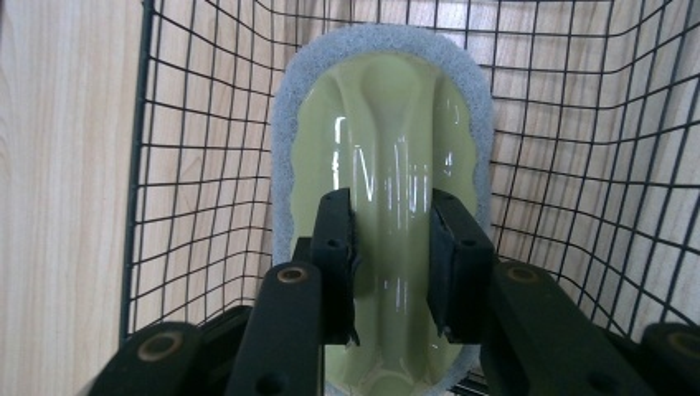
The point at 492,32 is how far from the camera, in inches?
~5.7 in.

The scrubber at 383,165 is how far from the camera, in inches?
~3.5 in.

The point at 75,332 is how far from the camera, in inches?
~9.9 in.

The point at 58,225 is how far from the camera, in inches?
~9.6 in.

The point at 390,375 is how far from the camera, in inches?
~3.6 in.

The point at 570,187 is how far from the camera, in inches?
~5.6 in.

